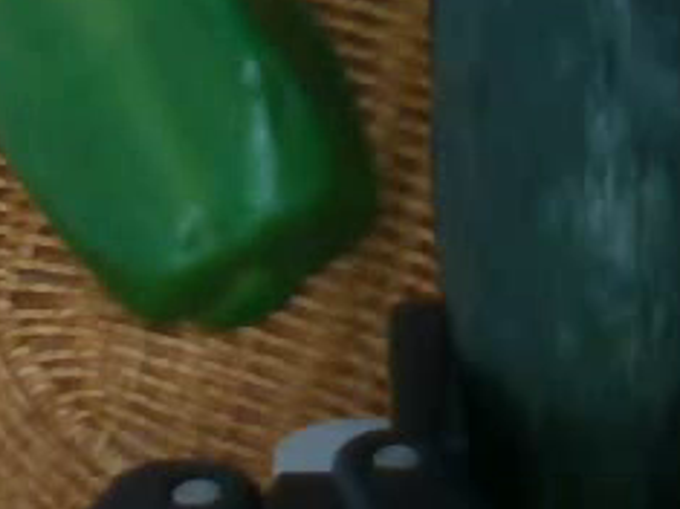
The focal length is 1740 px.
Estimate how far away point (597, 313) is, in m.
0.161
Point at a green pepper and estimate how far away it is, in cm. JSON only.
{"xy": [163, 96], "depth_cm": 33.2}
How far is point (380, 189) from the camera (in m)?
0.373
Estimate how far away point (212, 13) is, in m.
0.337
